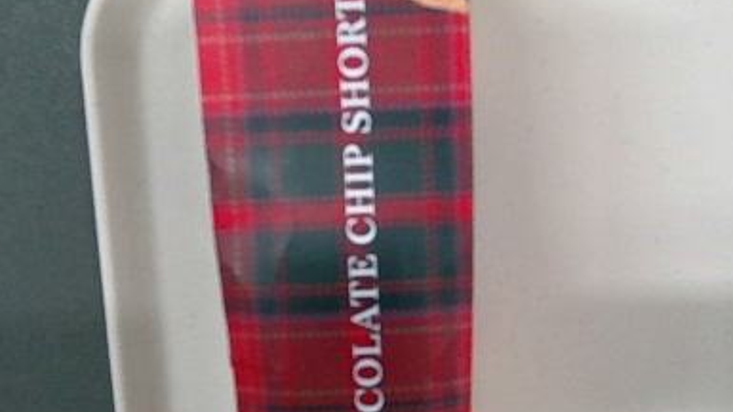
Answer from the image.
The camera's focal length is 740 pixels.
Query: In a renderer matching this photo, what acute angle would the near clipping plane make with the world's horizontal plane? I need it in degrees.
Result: approximately 7°
